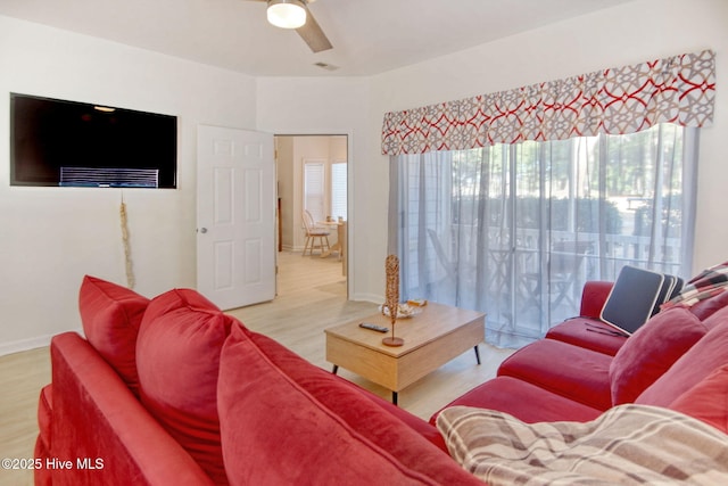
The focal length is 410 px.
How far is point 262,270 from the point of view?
4.80 meters

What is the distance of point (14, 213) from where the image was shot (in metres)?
3.24

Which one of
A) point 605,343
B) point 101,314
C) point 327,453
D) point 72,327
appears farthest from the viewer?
point 72,327

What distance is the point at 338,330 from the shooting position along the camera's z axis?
2.60 m

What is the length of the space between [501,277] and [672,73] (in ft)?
6.26

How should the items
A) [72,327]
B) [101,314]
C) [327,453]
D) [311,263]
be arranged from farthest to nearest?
[311,263], [72,327], [101,314], [327,453]

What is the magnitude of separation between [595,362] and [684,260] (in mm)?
1383

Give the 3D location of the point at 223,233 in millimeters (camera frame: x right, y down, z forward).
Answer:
(-1538, -100, 4438)

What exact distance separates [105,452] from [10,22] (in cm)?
383

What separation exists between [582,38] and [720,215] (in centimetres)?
163

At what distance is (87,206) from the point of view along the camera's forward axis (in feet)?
11.8

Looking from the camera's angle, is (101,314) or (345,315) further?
(345,315)

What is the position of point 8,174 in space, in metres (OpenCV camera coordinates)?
(-2.81, -0.54, 3.20)

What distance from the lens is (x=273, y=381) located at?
0.68 meters

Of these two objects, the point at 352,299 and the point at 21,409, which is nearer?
the point at 21,409

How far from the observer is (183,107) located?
4156 mm

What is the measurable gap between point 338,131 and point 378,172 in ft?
2.32

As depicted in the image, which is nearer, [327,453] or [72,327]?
[327,453]

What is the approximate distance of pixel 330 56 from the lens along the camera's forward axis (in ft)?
13.3

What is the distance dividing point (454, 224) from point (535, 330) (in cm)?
122

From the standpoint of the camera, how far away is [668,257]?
9.18 feet

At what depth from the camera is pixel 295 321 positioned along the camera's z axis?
13.4 feet

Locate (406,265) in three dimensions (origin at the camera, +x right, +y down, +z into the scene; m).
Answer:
(0.47, 0.25, 4.51)
